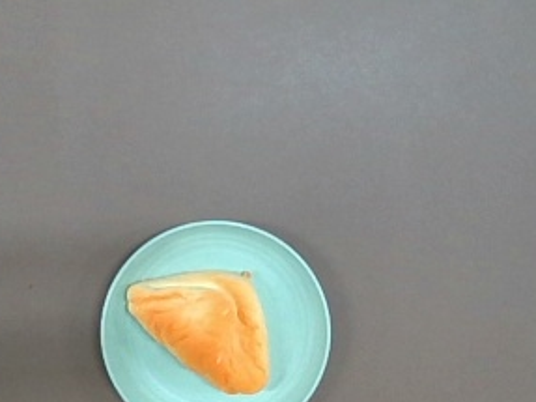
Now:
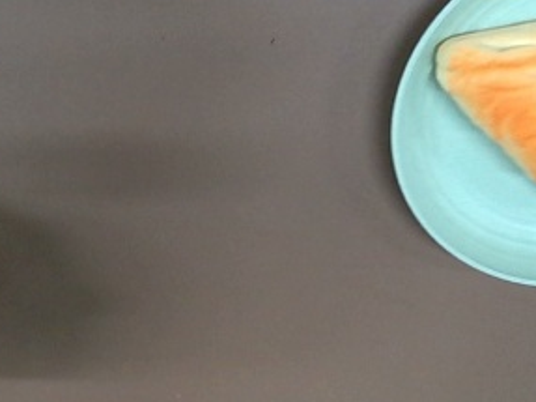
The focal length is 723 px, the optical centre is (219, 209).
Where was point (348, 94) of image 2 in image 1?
[77, 319]
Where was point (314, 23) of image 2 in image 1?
[54, 275]
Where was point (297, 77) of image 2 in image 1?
[45, 309]
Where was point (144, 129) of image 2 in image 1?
out of view
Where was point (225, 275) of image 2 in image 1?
out of view
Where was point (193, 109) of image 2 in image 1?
out of view
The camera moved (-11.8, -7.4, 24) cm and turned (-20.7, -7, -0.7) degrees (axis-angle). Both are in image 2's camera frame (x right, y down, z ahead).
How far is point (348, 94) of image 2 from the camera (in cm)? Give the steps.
In image 1: (77, 319)
Lens distortion: small
Without the rotation = (77, 319) rotated by (20.7, 7, 0.7) degrees = (167, 53)
Shift in x = 167 − 348 = -181 px
Pixels from centre = 167 − 219 = -52 px
Depth = (focal length × move right − pixels from centre × move ahead) / shift = (723 × (-11.8) − (-52) × 24) / (-181) = (-8531.4 − (-1248)) / (-181) = -7283.4 / (-181) = 40.2 cm
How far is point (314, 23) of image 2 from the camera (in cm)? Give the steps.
In image 1: (54, 275)
Lens distortion: small
Without the rotation = (54, 275) rotated by (20.7, 7, 0.7) degrees = (143, 8)
Shift in x = 143 − 314 = -171 px
Pixels from centre = 143 − 219 = -76 px
Depth = (focal length × move right − pixels from centre × move ahead) / shift = (723 × (-11.8) − (-76) × 24) / (-171) = (-8531.4 − (-1824)) / (-171) = -6707.4 / (-171) = 39.2 cm
